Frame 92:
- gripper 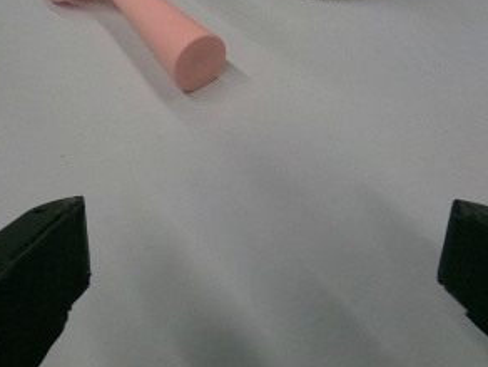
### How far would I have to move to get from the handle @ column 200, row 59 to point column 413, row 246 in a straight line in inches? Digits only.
4.9

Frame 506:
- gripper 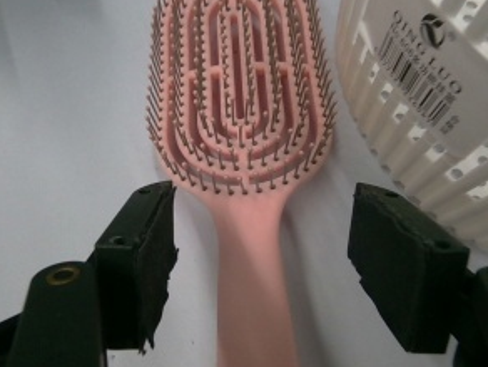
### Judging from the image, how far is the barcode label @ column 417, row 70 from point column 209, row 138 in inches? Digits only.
2.8

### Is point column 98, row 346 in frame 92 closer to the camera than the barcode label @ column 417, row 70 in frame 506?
No

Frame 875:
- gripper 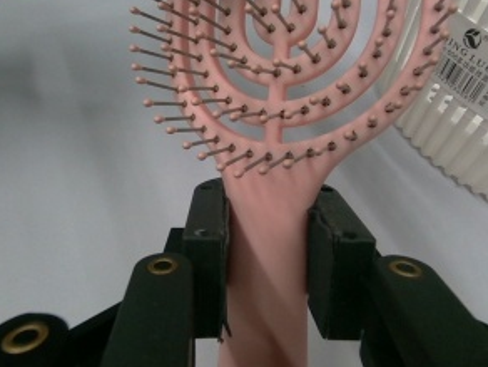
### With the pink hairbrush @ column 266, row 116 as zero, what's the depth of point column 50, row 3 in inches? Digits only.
7.6

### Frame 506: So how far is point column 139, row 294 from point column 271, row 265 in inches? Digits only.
1.6

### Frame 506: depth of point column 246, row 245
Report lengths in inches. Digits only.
3.8

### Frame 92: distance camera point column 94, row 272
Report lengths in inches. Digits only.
5.3

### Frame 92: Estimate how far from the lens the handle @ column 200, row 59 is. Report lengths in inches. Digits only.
6.8

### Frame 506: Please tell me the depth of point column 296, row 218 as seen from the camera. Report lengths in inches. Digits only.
5.6

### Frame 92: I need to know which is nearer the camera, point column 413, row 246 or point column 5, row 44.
point column 413, row 246

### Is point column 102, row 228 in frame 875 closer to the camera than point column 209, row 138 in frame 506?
No

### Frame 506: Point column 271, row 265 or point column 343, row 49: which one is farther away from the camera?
point column 343, row 49

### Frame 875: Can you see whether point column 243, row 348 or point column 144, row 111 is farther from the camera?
point column 144, row 111

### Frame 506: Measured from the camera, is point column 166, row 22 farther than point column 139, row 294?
Yes

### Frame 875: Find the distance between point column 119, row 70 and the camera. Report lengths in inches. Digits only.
9.3

